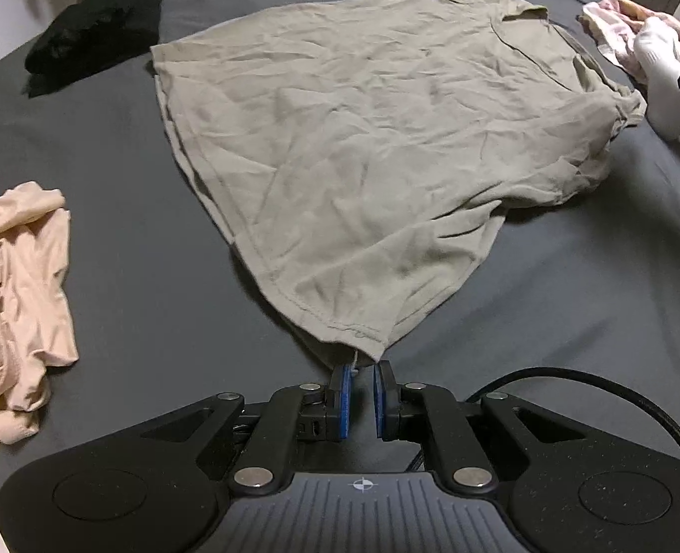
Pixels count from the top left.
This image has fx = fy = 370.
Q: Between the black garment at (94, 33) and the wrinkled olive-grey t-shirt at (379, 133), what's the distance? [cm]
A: Approximately 32.3 cm.
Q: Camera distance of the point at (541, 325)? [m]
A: Approximately 0.200 m.
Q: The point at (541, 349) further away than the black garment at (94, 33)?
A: No.
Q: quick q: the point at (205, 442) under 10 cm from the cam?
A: Yes.
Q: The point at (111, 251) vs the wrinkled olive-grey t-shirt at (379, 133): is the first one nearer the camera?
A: Yes.
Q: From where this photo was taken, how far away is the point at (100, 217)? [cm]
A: Approximately 21.7 cm.
